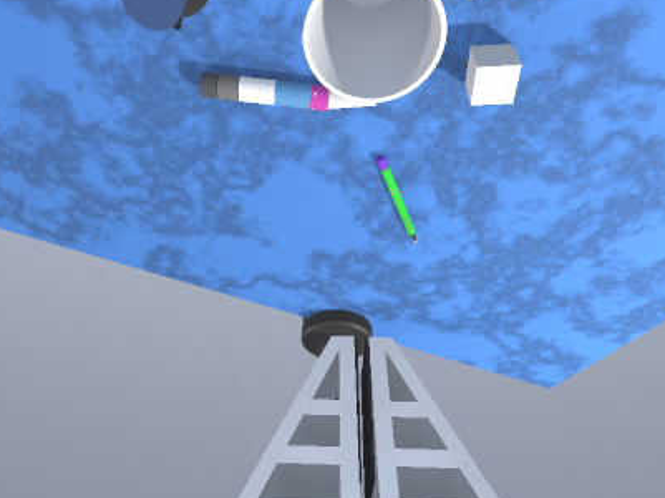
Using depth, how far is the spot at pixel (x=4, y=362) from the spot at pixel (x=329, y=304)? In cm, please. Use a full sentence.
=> The 3D distance between the spot at pixel (x=4, y=362) and the spot at pixel (x=329, y=304) comes to 206.0 cm.
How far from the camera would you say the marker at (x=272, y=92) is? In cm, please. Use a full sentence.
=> From the viewpoint of this photo, the marker at (x=272, y=92) is 41.1 cm away.
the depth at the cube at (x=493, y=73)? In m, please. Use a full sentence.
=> The camera is separated from the cube at (x=493, y=73) by 0.382 m.
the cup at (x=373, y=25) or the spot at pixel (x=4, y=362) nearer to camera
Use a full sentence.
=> Between the cup at (x=373, y=25) and the spot at pixel (x=4, y=362), the one that comes first in depth is the cup at (x=373, y=25).
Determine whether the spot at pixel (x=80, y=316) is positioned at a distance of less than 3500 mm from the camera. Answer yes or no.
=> yes
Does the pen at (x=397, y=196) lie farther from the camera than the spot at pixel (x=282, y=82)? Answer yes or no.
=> yes
